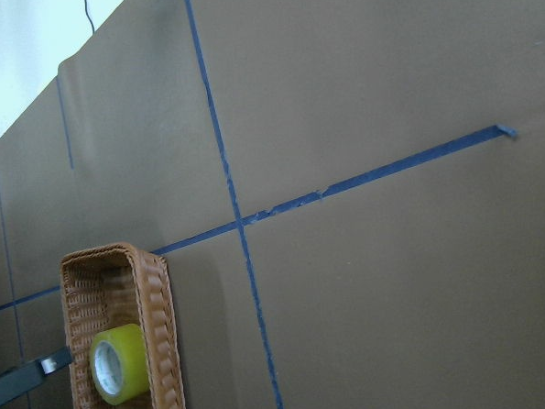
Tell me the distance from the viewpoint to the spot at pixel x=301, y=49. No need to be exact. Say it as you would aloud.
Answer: Forty-six centimetres
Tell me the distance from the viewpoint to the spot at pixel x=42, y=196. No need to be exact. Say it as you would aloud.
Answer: Ninety-one centimetres
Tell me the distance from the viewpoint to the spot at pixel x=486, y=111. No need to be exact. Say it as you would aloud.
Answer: Thirty-four centimetres
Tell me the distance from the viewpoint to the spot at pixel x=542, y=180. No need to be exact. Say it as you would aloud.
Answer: Thirty-two centimetres
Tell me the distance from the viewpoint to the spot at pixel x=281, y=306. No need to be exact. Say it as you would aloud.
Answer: Forty-nine centimetres
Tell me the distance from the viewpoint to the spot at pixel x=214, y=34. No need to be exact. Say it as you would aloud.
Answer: Fifty-five centimetres
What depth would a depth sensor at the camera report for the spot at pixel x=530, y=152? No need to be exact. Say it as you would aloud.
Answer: Thirty-two centimetres
